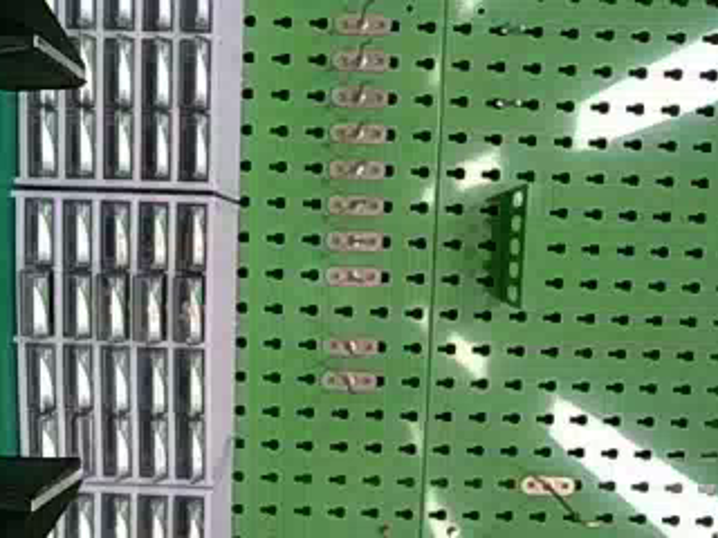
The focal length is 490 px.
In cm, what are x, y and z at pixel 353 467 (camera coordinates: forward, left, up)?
(70.0, 0.9, -28.9)

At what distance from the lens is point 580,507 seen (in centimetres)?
72.9

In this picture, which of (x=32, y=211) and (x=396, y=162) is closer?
(x=32, y=211)

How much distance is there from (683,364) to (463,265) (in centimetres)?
35.3

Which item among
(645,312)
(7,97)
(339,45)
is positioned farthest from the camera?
(645,312)

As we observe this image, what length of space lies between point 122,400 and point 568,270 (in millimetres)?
608

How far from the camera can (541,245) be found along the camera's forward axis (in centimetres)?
70.4

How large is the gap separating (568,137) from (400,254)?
288 mm

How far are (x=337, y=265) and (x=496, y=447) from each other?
0.351 meters

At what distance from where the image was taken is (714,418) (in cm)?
73.8

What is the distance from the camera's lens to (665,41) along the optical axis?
27.62 inches

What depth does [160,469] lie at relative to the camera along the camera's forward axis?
0.529 metres

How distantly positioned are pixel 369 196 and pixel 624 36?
0.417 m

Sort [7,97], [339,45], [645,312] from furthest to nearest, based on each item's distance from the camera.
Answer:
[645,312] → [339,45] → [7,97]

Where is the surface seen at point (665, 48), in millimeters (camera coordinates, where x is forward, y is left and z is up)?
(702, -423, 307)

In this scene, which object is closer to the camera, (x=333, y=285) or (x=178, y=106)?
(x=178, y=106)

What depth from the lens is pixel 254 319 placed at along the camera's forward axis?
67.9cm

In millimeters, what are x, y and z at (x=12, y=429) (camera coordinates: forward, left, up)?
(508, 387, -180)

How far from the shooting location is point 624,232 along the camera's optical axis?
0.712 metres

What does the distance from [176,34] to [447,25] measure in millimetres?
370

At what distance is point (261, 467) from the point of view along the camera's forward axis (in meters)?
0.691

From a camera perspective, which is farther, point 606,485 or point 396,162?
point 606,485

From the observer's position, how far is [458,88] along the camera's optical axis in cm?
68.4
